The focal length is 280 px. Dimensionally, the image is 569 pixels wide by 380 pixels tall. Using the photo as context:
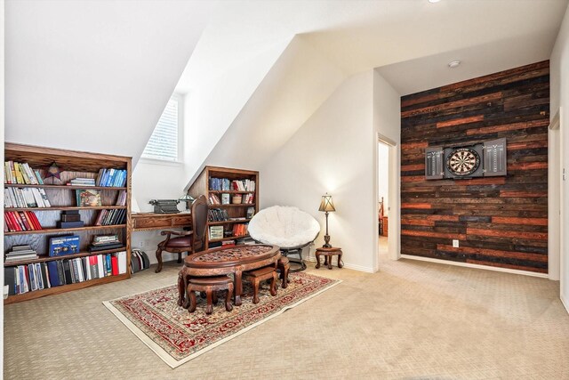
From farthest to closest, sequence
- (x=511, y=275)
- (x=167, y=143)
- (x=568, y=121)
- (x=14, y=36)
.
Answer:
1. (x=167, y=143)
2. (x=511, y=275)
3. (x=568, y=121)
4. (x=14, y=36)

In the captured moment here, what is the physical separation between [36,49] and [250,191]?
3638 millimetres

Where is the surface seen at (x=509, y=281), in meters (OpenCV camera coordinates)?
(2.86, 1.16, 3.57)

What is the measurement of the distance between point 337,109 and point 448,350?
3.44 m

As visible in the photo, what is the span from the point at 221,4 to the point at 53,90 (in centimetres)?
174

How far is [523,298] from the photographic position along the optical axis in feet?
9.76

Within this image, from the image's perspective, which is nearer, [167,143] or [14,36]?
[14,36]

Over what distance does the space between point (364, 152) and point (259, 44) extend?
2.04 meters

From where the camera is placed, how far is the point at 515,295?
10.0 feet

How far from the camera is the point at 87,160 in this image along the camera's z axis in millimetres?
3412

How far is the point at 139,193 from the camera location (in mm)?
4363

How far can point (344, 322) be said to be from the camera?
2.42 metres

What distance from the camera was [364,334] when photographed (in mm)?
2223

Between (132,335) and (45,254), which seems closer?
(132,335)

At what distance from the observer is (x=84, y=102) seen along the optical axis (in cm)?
282

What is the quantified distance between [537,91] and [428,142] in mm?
1457

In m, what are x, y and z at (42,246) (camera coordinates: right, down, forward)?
(-2.87, 0.66, 3.34)

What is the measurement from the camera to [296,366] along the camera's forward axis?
71.7 inches

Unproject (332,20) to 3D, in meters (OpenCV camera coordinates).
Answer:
(0.51, -1.78, 2.96)

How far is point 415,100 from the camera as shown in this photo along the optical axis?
15.9ft

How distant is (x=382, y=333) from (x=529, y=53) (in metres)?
3.92

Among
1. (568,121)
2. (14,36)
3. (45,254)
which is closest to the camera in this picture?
(14,36)

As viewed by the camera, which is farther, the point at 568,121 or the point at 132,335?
the point at 568,121
